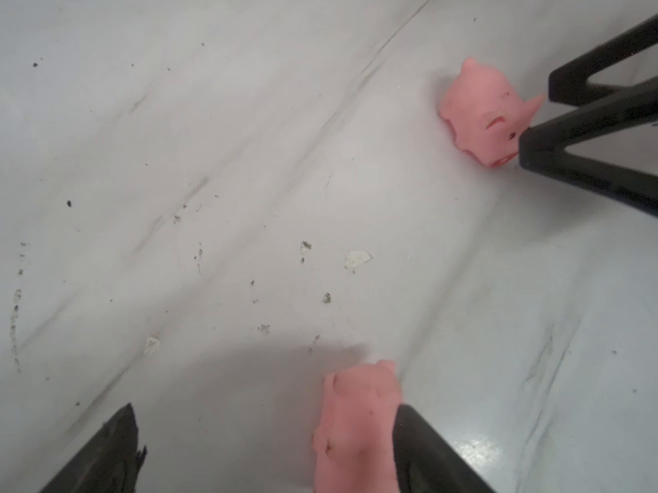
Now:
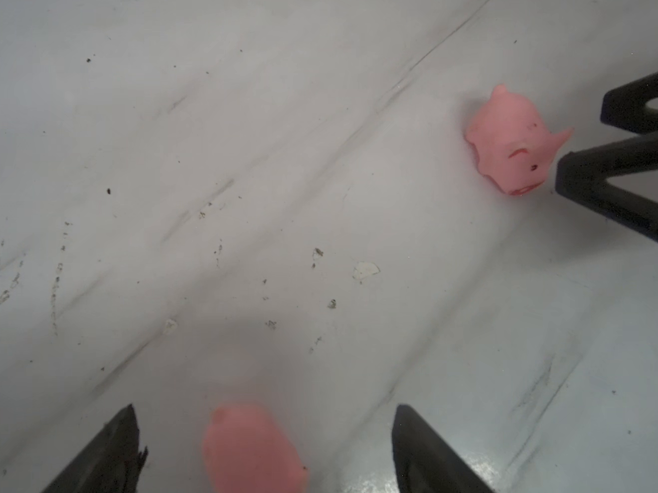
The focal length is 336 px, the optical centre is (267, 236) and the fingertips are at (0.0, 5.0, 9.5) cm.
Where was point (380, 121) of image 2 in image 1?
[354, 105]
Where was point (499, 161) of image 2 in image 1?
[477, 133]
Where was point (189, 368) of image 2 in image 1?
[178, 389]
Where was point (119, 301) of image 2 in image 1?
[91, 323]
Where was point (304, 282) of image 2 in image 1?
[295, 278]
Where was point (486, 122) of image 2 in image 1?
[460, 96]
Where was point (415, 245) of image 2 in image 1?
[405, 228]
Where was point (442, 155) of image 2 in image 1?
[419, 134]
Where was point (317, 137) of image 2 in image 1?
[292, 126]
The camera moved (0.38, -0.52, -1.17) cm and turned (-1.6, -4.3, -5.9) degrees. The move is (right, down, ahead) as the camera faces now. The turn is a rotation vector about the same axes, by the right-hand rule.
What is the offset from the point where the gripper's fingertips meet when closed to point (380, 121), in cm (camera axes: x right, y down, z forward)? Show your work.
Same point in image 1: (354, 105)
Lens distortion: small
With the camera's turn undone = (354, 105) rotated by (1.6, 4.3, 5.9) degrees = (397, 102)
Parallax in y = 102 − 121 = -19 px
Pixels from centre = 102 − 236 = -134 px
Depth = (focal length × move down − pixels from centre × move ahead) / parallax = (336 × (-0.52) − (-134) × (-1.17)) / (-19) = (-174.72 − 156.78) / (-19) = -331.5 / (-19) = 17.4 cm
Right of the camera ≈ 5.9 cm
Down from the camera ≈ -5.6 cm
Offset = (right, down, depth) − fingertips = (5.9, -5.6, 17.4) − (0.0, 5.0, 9.5) = (5.9, -10.6, 7.9) cm
Between the fingers? no
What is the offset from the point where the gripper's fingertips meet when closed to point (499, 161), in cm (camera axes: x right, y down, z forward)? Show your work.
Same point in image 1: (477, 133)
Lens distortion: small
With the camera's turn undone = (477, 133) rotated by (1.6, 4.3, 5.9) degrees = (527, 142)
Parallax in x = 527 − 499 = 28 px
Pixels from centre = 527 − 267 = 260 px
Depth = (focal length × move right − pixels from centre × move ahead) / parallax = (336 × 0.38 − 260 × (-1.17)) / 28 = (127.68 − (-304.2)) / 28 = 431.88 / 28 = 15.4 cm
Right of the camera ≈ 10.7 cm
Down from the camera ≈ -3.3 cm
Offset = (right, down, depth) − fingertips = (10.7, -3.3, 15.4) − (0.0, 5.0, 9.5) = (10.7, -8.3, 5.9) cm
Between the fingers? no
